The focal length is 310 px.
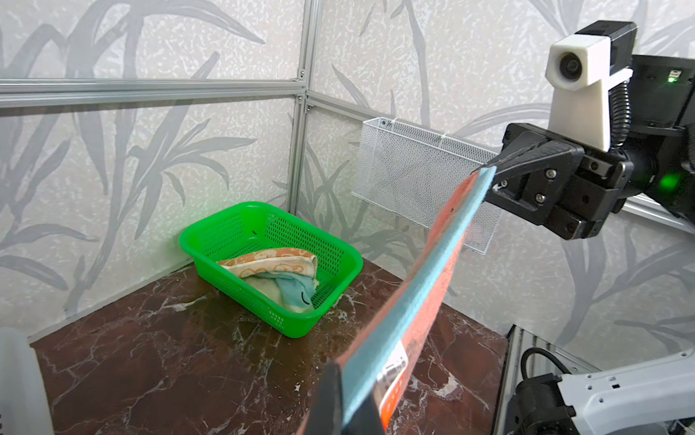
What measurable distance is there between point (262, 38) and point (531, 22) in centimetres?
57.9

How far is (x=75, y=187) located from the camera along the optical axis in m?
0.538

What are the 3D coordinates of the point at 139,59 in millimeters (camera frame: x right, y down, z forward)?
(-367, -261, 540)

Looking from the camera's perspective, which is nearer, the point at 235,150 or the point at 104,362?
the point at 104,362

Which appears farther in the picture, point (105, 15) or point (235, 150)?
point (235, 150)

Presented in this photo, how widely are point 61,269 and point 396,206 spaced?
2.236 ft

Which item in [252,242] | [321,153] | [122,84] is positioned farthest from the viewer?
[321,153]

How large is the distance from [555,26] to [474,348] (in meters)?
0.633

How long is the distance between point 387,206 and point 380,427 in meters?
0.719

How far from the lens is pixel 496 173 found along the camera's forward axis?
245 millimetres

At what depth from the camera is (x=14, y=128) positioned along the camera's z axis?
44.5 cm

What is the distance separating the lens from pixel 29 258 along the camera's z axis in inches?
20.53

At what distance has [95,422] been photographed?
461 millimetres

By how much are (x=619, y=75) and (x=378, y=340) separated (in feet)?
0.890

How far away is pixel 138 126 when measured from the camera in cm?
58.1

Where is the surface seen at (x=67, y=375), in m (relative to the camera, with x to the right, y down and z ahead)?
(-0.445, 0.234, 0.504)

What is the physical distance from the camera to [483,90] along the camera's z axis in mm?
668

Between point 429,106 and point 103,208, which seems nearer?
point 103,208

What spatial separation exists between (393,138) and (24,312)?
0.762 meters

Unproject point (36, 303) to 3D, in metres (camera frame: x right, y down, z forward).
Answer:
(-0.548, 0.140, 0.554)

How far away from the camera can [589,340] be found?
2.346 feet

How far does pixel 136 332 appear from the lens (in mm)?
587

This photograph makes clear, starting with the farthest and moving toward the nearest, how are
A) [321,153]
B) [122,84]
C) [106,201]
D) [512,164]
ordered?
[321,153]
[106,201]
[122,84]
[512,164]
